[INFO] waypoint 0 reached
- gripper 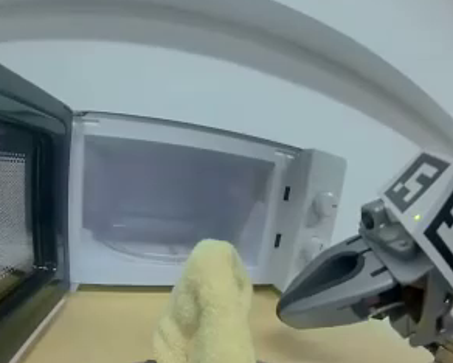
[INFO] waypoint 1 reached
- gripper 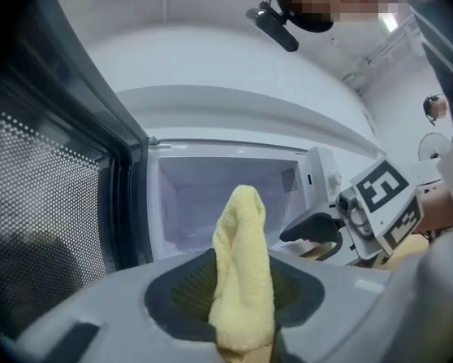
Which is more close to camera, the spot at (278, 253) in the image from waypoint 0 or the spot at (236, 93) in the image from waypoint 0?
spot at (278, 253) in the image from waypoint 0
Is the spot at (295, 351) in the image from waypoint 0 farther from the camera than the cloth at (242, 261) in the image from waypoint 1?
Yes.
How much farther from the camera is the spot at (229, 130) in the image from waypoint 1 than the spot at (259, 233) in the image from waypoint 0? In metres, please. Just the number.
0.314
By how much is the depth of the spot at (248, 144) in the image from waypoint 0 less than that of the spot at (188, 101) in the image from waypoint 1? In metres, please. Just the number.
0.292
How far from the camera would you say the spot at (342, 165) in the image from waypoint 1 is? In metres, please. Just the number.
0.924
